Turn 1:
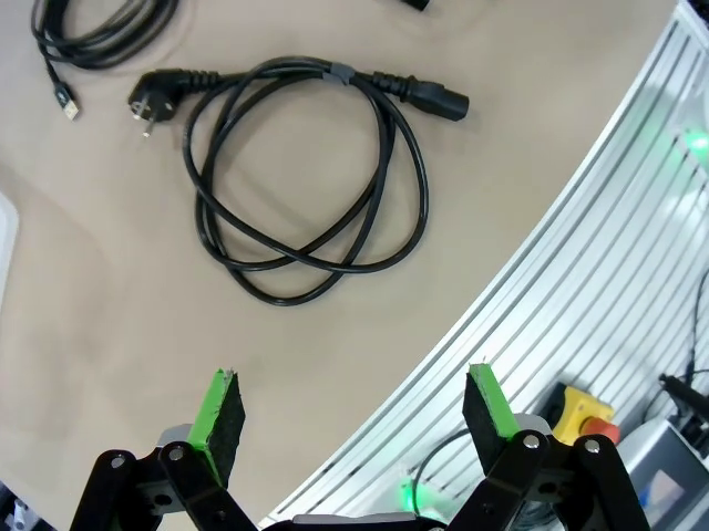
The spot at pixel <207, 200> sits 24.2 cm from the camera.
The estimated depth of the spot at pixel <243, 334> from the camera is 28.3 cm.
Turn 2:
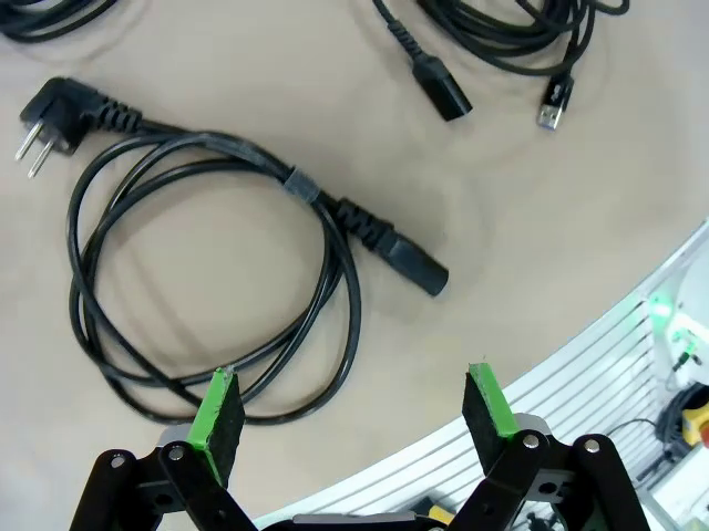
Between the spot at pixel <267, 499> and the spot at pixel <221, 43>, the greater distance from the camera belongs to the spot at pixel <267, 499>.
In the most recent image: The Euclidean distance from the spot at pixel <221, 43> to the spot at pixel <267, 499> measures 27.4 cm.
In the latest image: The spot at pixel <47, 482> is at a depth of 21.2 cm.
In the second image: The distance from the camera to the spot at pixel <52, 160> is 16.3 cm.
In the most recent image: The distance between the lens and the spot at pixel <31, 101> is 13.2 cm.
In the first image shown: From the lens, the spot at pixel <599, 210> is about 42.0 cm away.
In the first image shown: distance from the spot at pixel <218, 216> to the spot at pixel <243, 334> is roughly 8.7 cm
